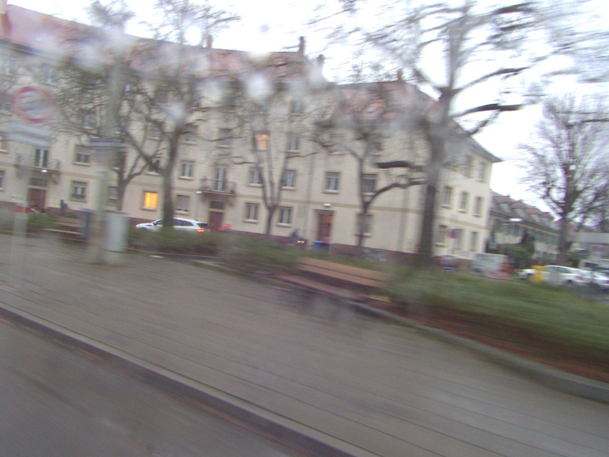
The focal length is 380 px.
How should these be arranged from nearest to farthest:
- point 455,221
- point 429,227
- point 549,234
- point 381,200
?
1. point 429,227
2. point 381,200
3. point 455,221
4. point 549,234

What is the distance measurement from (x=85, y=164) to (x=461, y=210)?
107 ft

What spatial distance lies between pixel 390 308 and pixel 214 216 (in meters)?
27.9

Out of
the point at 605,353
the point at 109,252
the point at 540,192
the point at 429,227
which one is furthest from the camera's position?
the point at 540,192

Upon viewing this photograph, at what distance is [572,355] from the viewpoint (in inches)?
185

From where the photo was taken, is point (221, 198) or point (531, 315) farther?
point (221, 198)

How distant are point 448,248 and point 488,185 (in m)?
8.21

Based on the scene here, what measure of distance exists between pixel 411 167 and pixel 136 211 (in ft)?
90.5

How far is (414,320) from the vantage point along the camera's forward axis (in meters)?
6.38

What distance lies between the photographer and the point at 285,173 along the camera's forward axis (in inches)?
1081

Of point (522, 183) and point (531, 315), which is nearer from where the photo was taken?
point (531, 315)

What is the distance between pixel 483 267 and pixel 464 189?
7172 mm

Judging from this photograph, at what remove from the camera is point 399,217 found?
1106 inches

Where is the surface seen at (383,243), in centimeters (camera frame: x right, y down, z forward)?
(591, 108, 2852)

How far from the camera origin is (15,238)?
1219cm

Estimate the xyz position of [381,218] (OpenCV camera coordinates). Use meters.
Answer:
(5.81, -0.72, 28.70)

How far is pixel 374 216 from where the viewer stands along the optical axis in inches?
1141

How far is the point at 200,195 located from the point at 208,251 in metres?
17.8

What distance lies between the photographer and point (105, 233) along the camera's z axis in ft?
30.2

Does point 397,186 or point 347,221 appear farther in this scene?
point 347,221

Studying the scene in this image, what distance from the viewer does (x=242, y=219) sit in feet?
106

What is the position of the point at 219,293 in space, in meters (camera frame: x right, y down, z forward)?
(-1.67, 1.23, 7.26)

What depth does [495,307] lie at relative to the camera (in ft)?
18.5
